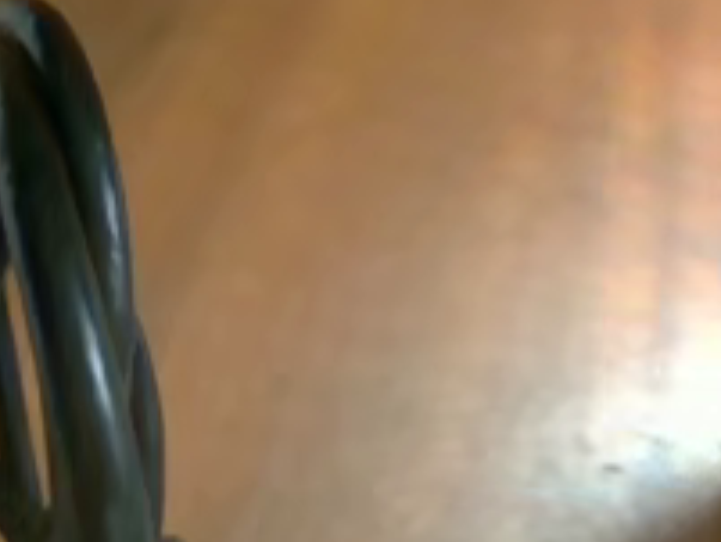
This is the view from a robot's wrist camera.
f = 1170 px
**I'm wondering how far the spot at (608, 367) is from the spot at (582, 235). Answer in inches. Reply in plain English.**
Going straight from the spot at (582, 235) to the spot at (608, 367) covers 2.8 inches.

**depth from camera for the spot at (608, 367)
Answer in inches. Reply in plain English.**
The estimated depth of the spot at (608, 367) from the camera is 19.8 inches.

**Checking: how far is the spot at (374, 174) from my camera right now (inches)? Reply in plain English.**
The estimated depth of the spot at (374, 174) from the camera is 21.5 inches.

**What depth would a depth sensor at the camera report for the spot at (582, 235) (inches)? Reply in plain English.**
Along the camera's viewing axis, the spot at (582, 235) is 21.5 inches out.

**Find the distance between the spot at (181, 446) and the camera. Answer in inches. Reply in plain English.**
The spot at (181, 446) appears at a camera distance of 17.3 inches.

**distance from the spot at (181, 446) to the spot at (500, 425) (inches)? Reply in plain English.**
Between the spot at (181, 446) and the spot at (500, 425), the distance is 5.0 inches.

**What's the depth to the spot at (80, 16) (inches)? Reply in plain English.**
The camera's distance to the spot at (80, 16) comes out to 22.7 inches.

